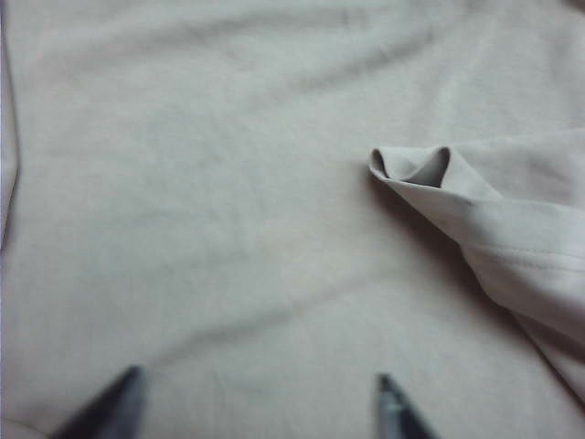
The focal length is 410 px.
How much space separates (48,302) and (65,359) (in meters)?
0.031

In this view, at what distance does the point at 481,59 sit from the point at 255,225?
145mm

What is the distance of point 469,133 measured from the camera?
0.692ft

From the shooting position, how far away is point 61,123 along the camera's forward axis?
238 mm

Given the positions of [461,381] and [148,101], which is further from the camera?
[148,101]

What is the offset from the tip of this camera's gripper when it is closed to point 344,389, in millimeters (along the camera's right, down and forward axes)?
(31, 43, 99)

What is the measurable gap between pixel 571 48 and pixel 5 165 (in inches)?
12.17

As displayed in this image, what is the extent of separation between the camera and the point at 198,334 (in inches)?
8.13

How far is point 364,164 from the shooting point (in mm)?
214

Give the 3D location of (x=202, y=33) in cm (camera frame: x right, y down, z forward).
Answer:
(-5.4, -10.5, 23.7)

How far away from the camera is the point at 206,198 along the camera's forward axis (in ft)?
0.722

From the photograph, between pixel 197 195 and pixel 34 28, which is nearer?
pixel 197 195

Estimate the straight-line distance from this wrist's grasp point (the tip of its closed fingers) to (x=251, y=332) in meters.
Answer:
0.111

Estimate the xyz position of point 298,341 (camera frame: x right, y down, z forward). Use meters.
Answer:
(0.000, 0.060, 0.201)

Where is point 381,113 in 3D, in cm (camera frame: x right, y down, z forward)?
(4.4, -5.4, 21.8)

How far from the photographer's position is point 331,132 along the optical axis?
0.219m

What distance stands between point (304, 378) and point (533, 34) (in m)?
0.209

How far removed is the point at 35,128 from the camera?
23.9cm

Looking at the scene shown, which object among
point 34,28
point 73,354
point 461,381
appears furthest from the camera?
point 34,28

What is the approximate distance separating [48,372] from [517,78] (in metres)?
0.282

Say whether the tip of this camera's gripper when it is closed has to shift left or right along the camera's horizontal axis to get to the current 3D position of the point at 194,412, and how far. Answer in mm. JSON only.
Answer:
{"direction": "left", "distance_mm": 41}

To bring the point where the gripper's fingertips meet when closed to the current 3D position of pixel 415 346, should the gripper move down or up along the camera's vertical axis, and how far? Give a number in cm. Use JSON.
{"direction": "down", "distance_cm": 2.3}

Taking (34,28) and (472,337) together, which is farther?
(34,28)

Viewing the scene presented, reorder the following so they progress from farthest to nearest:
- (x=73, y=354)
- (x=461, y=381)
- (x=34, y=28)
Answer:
(x=34, y=28)
(x=73, y=354)
(x=461, y=381)

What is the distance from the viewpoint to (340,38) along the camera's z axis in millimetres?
226

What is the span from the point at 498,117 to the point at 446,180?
6.3 cm

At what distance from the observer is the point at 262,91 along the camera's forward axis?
227mm
